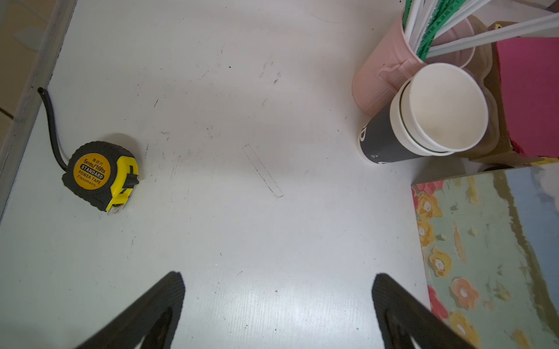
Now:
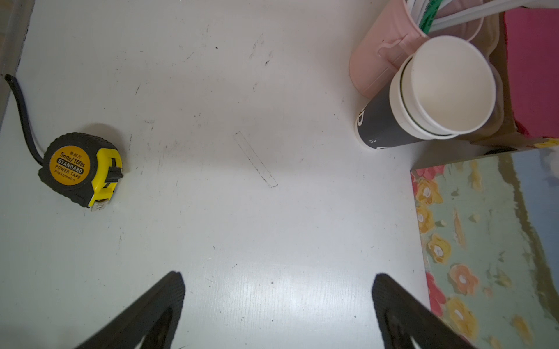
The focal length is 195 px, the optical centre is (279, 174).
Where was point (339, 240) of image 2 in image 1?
[342, 251]
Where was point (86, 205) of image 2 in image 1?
[104, 209]
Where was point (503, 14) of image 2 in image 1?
[495, 43]
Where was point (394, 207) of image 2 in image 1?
[395, 220]
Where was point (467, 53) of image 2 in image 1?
[460, 79]
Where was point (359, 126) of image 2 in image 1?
[361, 142]
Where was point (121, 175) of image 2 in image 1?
[137, 182]
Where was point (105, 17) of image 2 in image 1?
[130, 38]
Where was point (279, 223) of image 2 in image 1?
[284, 232]
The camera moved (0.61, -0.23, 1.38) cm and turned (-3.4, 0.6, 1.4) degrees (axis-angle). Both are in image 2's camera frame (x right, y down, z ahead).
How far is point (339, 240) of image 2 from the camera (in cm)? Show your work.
In image 1: (342, 251)
Lens distortion: small
With the camera's turn undone = (342, 251) rotated by (3.4, -0.6, -1.4) degrees = (340, 236)
Parallax in y = 236 - 240 = -4 px, too small to triangulate
Depth by eye ≈ 27.9 cm
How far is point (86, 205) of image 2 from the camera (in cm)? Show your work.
In image 1: (104, 209)
Lens distortion: small
With the camera's turn undone = (104, 209) rotated by (3.4, -0.6, -1.4) degrees = (103, 202)
Parallax in x = 103 - 86 = 17 px
Pixels from centre = 103 - 279 = -176 px
Depth = (focal length × move right - pixels from centre × move ahead) / parallax = (195 × 0.61 - (-176) × 1.38) / 17 = (118.95 - (-242.88)) / 17 = 361.83 / 17 = 21.3 cm
